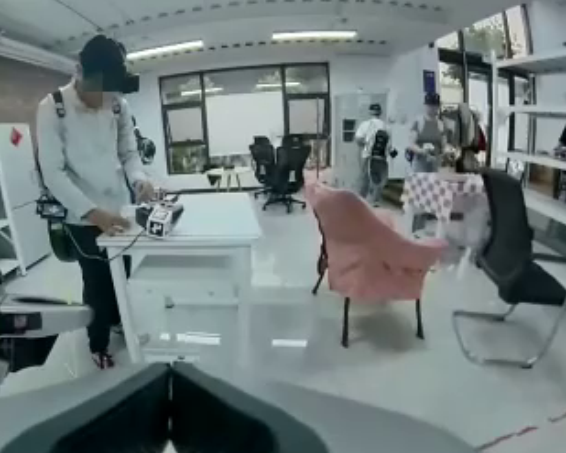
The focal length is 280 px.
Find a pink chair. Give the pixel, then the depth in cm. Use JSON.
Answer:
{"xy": [370, 244], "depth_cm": 135.5}

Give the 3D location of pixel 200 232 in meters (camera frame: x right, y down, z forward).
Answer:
(-0.272, 0.019, 0.913)

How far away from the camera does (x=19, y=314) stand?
0.167m

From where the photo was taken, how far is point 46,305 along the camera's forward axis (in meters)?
0.203

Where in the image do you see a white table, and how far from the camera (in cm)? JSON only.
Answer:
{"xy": [198, 244], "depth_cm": 86.4}

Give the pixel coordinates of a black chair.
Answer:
[508,255]

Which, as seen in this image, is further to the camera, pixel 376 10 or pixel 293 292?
pixel 376 10

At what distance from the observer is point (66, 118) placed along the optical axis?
760mm

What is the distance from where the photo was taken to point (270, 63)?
4381 mm

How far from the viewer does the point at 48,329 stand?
7.39 inches

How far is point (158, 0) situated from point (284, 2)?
60.29 inches

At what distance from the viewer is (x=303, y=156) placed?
373.6cm

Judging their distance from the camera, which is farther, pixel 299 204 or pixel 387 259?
pixel 299 204

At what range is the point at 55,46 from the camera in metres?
2.584

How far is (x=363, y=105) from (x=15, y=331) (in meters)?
5.421

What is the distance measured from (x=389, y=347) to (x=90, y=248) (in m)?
1.576

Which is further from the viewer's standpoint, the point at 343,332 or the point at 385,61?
the point at 385,61

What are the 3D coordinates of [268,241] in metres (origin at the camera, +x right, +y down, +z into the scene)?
(-0.141, 0.148, 2.873)

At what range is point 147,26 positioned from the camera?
2.827 m

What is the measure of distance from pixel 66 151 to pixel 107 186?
22.2cm
